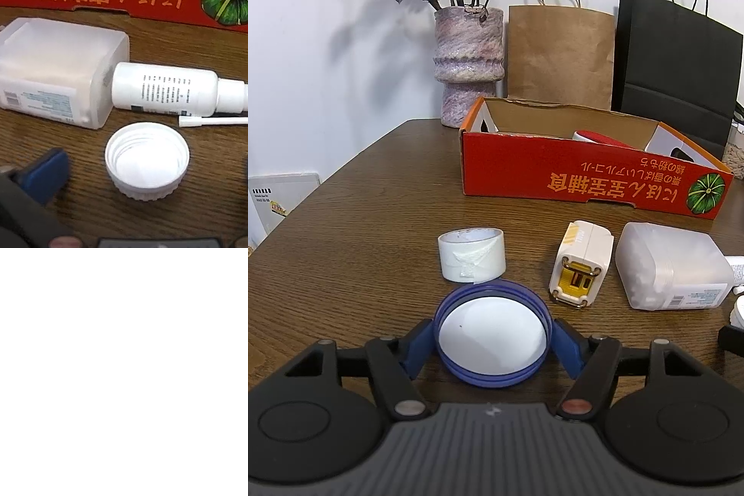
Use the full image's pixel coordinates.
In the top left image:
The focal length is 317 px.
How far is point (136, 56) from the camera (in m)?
0.247
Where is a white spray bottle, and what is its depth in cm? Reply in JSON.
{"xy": [181, 91], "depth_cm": 17.7}
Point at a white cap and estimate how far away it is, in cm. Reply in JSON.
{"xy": [146, 161], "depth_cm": 14.8}
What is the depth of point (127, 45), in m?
0.198
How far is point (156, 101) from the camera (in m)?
0.180
